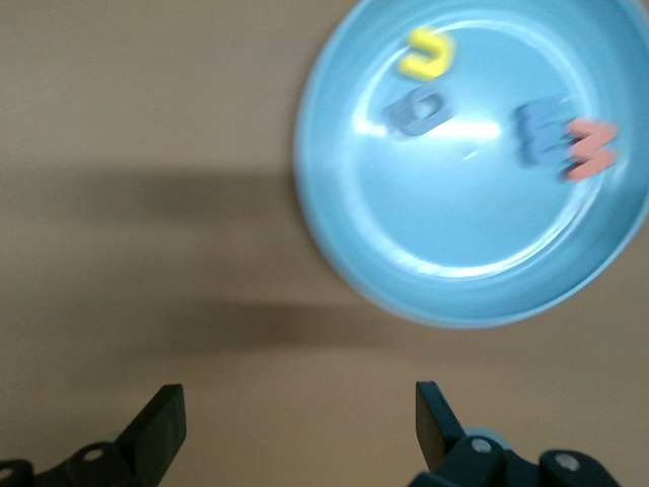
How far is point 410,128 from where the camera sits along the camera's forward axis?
0.224 meters

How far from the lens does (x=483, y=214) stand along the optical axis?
0.237 meters

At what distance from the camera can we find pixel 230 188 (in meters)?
0.231

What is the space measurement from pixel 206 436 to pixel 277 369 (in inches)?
2.77

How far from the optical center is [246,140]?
0.226m

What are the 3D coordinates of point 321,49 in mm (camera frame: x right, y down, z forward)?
(-3, -109, 217)

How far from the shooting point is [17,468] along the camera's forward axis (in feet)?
0.318

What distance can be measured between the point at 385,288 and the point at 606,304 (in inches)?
6.08

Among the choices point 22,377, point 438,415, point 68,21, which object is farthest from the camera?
point 22,377

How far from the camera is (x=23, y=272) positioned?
23.7 cm

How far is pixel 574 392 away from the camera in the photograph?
0.886 feet

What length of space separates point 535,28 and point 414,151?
9.2 centimetres

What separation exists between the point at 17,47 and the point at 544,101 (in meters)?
0.292

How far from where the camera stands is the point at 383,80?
217 millimetres

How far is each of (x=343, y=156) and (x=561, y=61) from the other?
0.134m

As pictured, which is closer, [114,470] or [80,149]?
[114,470]

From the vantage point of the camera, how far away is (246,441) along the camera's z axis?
26.8 centimetres

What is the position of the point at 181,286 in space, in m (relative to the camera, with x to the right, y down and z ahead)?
(-0.090, 0.026, 0.243)

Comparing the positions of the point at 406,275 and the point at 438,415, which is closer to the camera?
the point at 438,415

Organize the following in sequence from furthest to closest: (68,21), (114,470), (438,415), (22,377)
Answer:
(22,377)
(68,21)
(438,415)
(114,470)

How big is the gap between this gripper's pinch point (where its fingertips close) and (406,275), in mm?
103

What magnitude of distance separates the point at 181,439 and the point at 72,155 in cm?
17.3

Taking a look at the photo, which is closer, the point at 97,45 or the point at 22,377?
the point at 97,45

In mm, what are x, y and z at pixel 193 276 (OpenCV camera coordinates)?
(-82, 19, 242)

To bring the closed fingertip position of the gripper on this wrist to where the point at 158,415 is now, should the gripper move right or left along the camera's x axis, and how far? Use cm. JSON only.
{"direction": "left", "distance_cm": 4.3}

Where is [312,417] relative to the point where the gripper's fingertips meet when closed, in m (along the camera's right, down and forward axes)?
(0.001, 0.058, 0.103)

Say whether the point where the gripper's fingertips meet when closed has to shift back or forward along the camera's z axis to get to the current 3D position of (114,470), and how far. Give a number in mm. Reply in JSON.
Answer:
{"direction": "back", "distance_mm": 68}
